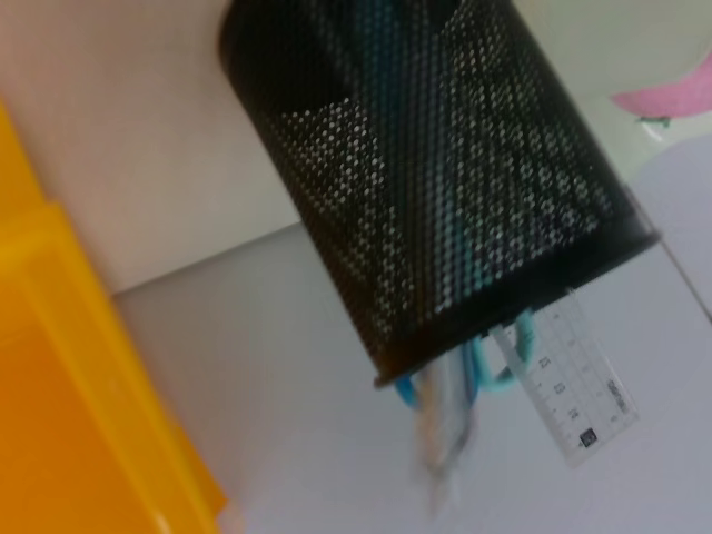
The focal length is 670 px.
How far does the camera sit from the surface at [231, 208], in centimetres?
30.2

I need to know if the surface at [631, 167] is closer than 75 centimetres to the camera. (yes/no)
yes

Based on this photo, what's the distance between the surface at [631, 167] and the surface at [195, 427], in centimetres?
27.9

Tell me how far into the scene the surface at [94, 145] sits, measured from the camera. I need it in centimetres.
20.2

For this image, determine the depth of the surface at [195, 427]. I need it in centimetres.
32.7

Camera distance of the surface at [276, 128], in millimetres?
179

